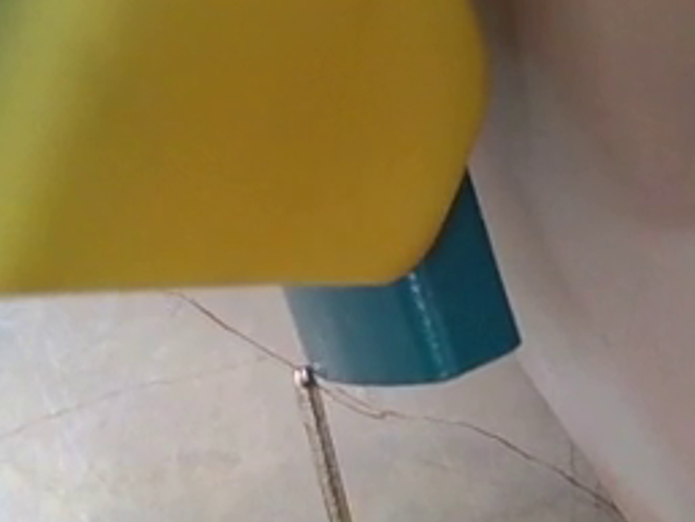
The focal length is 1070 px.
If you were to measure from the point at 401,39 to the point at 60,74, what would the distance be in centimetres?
2.3

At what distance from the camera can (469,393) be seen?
145 millimetres

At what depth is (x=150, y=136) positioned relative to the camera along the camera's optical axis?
41mm

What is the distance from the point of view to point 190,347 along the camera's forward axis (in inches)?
5.80

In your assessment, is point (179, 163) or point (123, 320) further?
point (123, 320)

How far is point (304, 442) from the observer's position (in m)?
0.14

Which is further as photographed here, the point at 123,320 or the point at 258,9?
the point at 123,320

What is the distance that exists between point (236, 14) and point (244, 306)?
0.352 feet

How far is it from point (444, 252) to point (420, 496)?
0.265 ft

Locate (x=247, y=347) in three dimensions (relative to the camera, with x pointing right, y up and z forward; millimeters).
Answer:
(-14, -12, 147)

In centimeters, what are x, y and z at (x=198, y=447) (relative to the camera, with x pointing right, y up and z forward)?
(-2.0, -2.5, 14.4)

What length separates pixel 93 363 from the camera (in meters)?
0.15

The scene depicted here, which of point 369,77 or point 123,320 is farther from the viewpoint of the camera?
point 123,320

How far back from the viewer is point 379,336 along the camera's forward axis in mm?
70

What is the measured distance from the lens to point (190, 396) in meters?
0.15

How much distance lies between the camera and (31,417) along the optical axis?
5.71 inches
